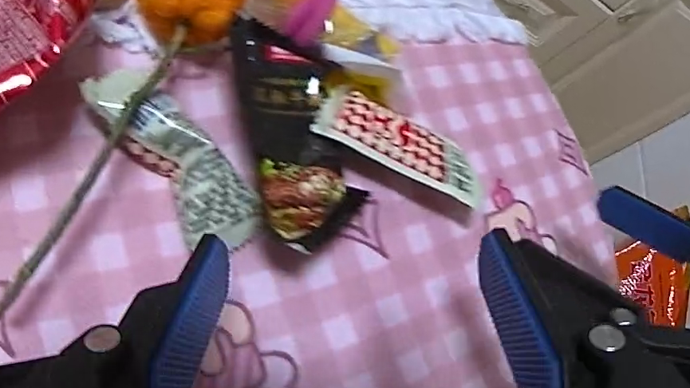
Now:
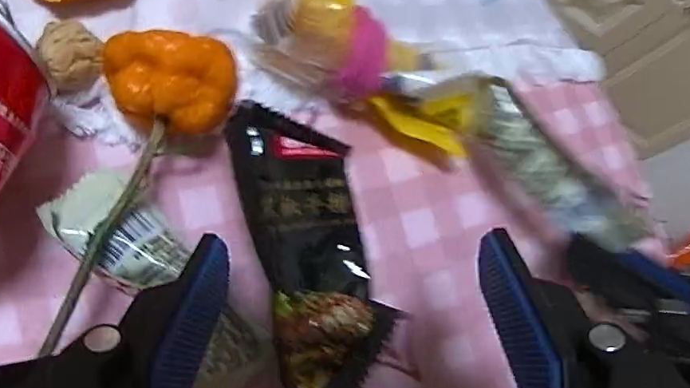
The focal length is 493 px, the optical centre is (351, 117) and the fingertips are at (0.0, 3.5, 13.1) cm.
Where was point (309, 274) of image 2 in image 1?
[292, 150]
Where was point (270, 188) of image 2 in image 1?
[263, 82]
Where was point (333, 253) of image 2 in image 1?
[310, 136]
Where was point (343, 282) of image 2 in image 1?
[319, 157]
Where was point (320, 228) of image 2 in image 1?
[301, 117]
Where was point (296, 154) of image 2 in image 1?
[283, 59]
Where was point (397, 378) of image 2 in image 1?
[368, 253]
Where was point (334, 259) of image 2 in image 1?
[312, 141]
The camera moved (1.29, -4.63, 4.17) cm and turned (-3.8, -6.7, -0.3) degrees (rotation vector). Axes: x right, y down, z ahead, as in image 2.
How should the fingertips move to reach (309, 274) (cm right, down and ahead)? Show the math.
Match in image 1: (292, 150)
Lens distortion: small
Without the rotation = (292, 150) rotated by (3.8, 6.7, 0.3) degrees = (350, 117)
Shift in y = 117 − 274 = -157 px
Pixels from centre = 117 − 117 = 0 px
Depth = (focal length × move down − pixels from centre × move ahead) ÷ shift = (493 × (-4.63) − 0 × 4.17) ÷ (-157) = (-2282.59 − 0) ÷ (-157) = -2282.59 ÷ (-157) = 14.5 cm
Right of the camera ≈ -1.3 cm
Down from the camera ≈ 4.8 cm
Offset = (right, down, depth) − fingertips = (-1.3, 4.8, 14.5) − (0.0, 3.5, 13.1) = (-1.3, 1.3, 1.4) cm
Between the fingers? maybe
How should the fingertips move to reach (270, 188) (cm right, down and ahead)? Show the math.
Match in image 1: (263, 82)
Lens distortion: small
Without the rotation = (263, 82) rotated by (3.8, 6.7, 0.3) degrees = (321, 49)
Shift in y = 49 − 188 = -139 px
Pixels from centre = 49 − 117 = -68 px
Depth = (focal length × move down − pixels from centre × move ahead) ÷ shift = (493 × (-4.63) − (-68) × 4.17) ÷ (-139) = (-2282.59 − (-283.56)) ÷ (-139) = -1999.03 ÷ (-139) = 14.4 cm
Right of the camera = (x − centre x) × depth ÷ focal length = (270 − 351) × 14.4 ÷ 493 = -2.4 cm
Down from the camera = (y − centre y) × depth ÷ focal length = (188 − 117) × 14.4 ÷ 493 = 2.1 cm
Offset = (right, down, depth) − fingertips = (-2.4, 2.1, 14.4) − (0.0, 3.5, 13.1) = (-2.4, -1.4, 1.3) cm
Between the fingers? no
